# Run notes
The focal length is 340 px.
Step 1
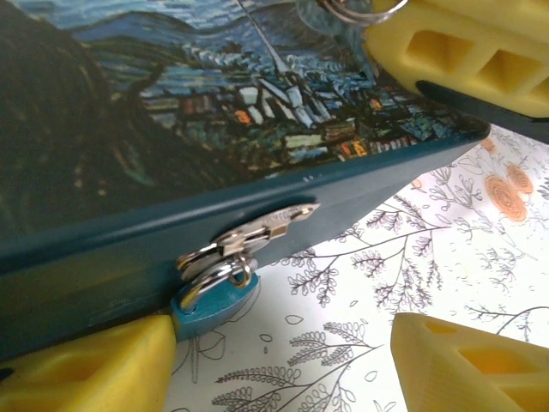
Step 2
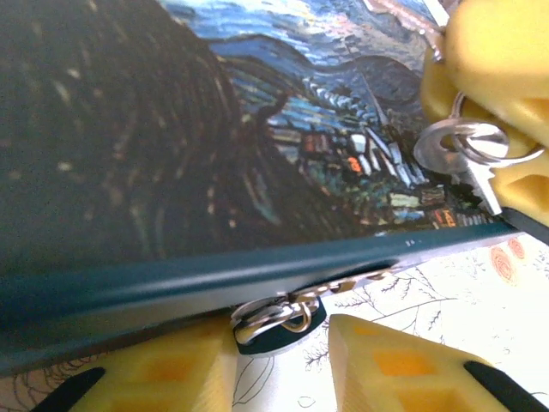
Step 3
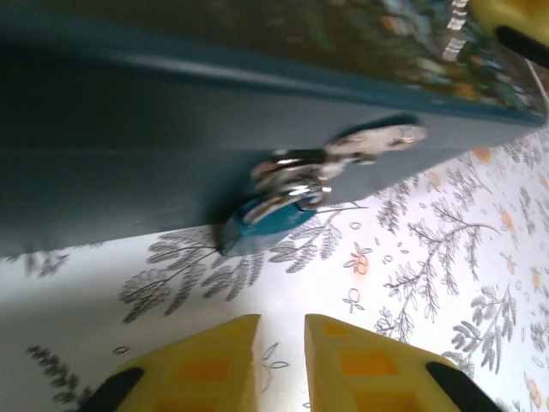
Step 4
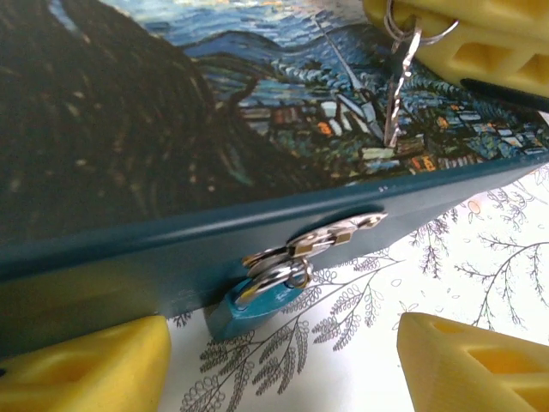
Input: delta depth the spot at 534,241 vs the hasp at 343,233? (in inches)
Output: 5.2 in
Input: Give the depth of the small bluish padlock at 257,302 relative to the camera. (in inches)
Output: 3.5 in
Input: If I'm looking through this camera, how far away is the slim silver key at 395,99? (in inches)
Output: 2.8 in
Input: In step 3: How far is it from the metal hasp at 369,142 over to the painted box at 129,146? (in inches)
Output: 1.7 in
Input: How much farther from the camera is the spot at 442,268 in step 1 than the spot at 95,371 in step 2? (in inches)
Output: 4.3 in
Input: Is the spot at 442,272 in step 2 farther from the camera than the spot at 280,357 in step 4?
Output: yes
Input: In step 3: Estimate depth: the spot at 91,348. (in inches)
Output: 3.1 in
